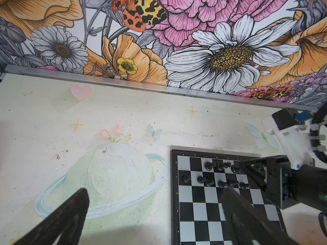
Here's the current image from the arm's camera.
Q: Estimate how far from the lens the black-and-silver chessboard at column 199, row 203 is. Tell me briefly.
A: I'd say 32.4 cm.
Q: depth of pixel column 148, row 178
Tell me briefly.
A: It's roughly 33.2 cm from the lens.
Q: Which is farther away in this picture, pixel column 101, row 69 or pixel column 74, row 181? Tell me briefly.
A: Pixel column 101, row 69 is further away.
Q: Work out how far pixel column 28, row 14 is from the camera's viewpoint. Tell me briefly.
A: Approximately 27.0 cm.
Q: Of pixel column 210, row 66 and the pale painted bench at column 28, row 127, which is a longer way from the camera? Tell me briefly.
A: Pixel column 210, row 66 sits farther back.
